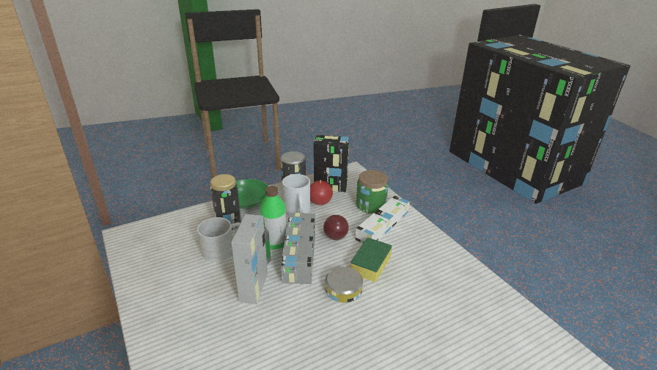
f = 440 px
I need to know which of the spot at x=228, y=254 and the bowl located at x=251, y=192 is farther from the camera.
The bowl located at x=251, y=192
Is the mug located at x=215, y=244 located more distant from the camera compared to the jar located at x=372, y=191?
No
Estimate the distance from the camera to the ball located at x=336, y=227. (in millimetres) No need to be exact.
1119 millimetres
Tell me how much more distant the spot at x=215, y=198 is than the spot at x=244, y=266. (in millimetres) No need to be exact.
217 millimetres
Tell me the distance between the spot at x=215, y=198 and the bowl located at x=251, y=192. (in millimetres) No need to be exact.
212 millimetres
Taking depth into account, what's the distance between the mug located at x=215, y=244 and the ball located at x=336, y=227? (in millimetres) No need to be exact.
298 millimetres
